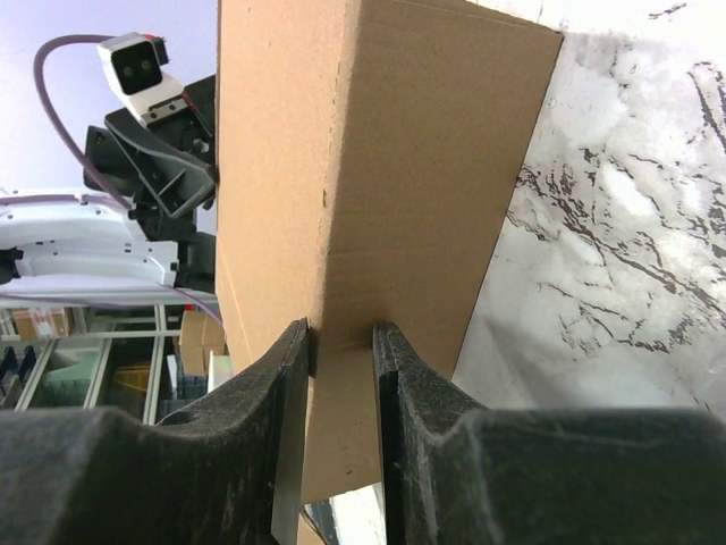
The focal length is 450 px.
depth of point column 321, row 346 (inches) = 5
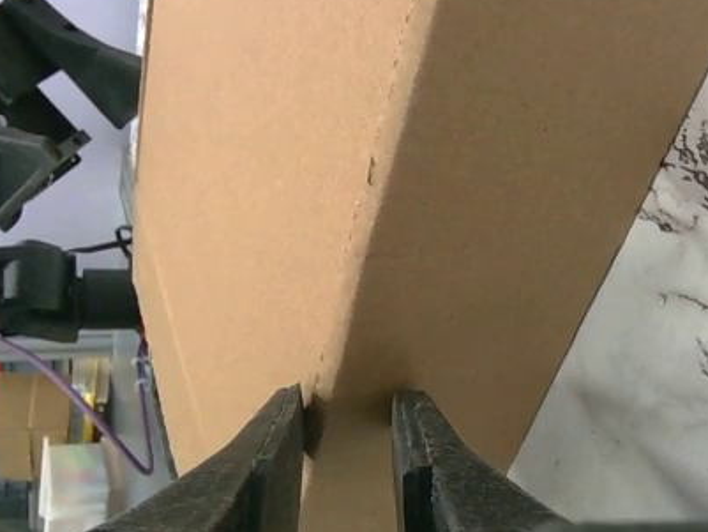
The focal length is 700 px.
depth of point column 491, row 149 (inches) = 5
